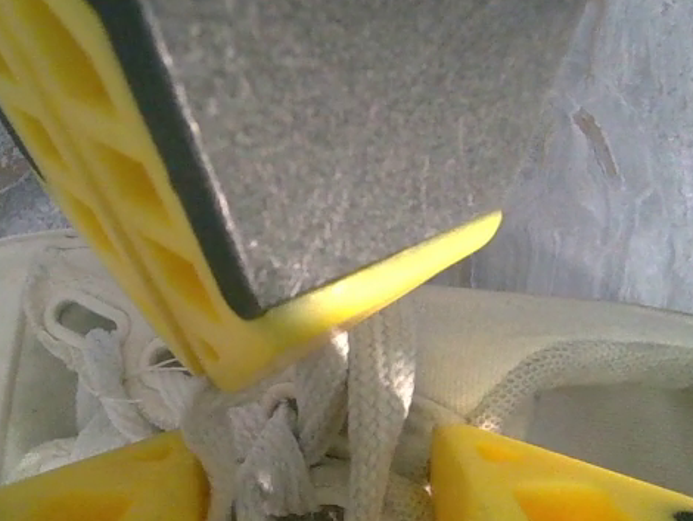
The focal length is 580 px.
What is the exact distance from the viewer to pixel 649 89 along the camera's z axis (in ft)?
0.63

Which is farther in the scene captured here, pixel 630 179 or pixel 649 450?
pixel 630 179

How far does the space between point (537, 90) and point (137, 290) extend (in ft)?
0.17

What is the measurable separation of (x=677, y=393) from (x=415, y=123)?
0.09 meters

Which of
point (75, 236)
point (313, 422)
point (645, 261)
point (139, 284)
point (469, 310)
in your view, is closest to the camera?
point (139, 284)

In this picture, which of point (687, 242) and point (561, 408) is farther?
point (687, 242)

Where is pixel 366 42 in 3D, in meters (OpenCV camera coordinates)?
(0.001, -0.015, 0.038)

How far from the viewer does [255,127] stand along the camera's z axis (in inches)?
1.39

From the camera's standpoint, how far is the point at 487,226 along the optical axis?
0.06 meters

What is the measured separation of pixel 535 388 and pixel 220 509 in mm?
56

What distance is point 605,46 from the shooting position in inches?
7.70

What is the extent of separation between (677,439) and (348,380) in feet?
0.23

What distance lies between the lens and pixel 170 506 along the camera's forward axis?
6.9 cm

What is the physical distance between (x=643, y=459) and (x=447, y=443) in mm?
55

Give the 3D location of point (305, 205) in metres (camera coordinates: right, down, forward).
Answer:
(-0.003, -0.004, 0.042)

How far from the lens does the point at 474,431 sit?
0.09m

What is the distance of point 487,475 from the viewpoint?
0.240 feet

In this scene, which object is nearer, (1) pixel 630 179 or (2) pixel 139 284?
(2) pixel 139 284

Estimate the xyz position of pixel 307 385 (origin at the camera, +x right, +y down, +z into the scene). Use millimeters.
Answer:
(-6, 19, 91)

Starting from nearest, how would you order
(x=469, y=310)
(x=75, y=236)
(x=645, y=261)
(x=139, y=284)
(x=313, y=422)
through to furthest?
1. (x=139, y=284)
2. (x=313, y=422)
3. (x=469, y=310)
4. (x=75, y=236)
5. (x=645, y=261)

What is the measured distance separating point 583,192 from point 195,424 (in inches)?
5.90

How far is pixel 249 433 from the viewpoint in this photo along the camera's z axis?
9.2cm

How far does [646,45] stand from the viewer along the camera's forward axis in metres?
0.20
